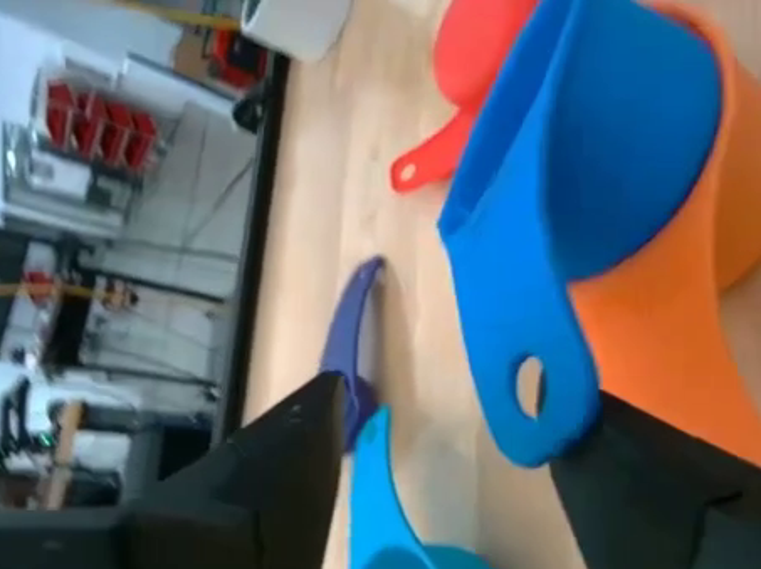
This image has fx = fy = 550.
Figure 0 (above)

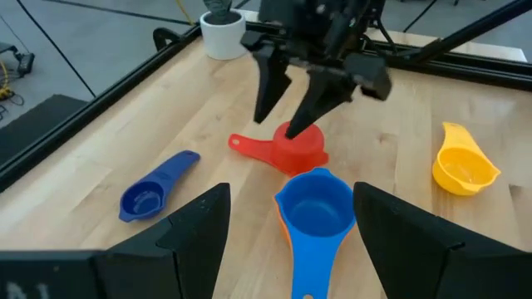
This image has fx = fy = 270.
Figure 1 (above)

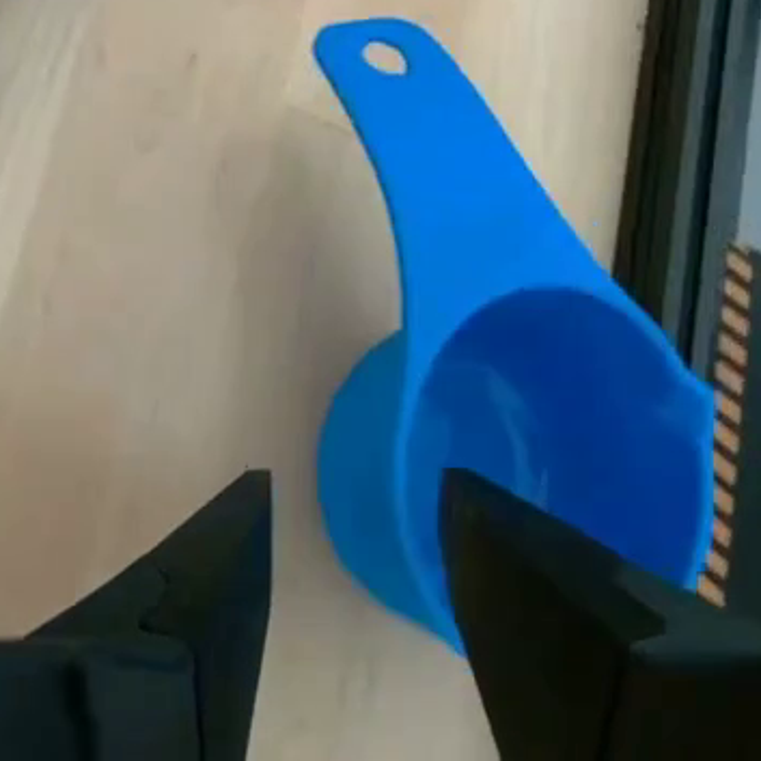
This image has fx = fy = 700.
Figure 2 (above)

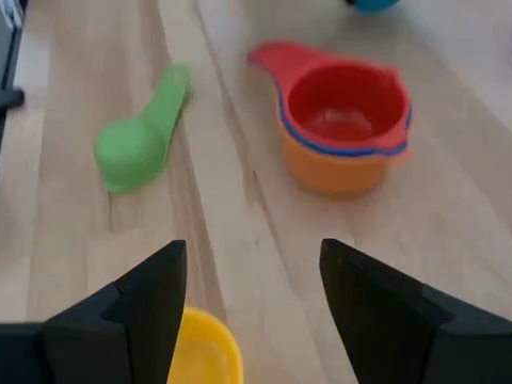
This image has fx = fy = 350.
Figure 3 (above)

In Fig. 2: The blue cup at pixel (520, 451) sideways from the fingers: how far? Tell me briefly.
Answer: 46 millimeters to the right, approximately.
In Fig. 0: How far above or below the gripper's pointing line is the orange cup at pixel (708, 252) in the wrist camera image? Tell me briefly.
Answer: Estimate: 25 millimeters up.
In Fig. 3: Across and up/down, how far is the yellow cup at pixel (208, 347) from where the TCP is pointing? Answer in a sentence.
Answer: I'd say 17 millimeters to the left and 98 millimeters down.
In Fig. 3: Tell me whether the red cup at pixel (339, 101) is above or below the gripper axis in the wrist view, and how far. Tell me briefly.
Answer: Target offset 31 millimeters up.
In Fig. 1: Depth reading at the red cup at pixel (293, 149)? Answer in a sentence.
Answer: The depth is 354 millimeters.
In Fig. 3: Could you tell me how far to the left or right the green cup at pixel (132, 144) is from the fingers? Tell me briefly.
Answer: Something like 78 millimeters to the left.
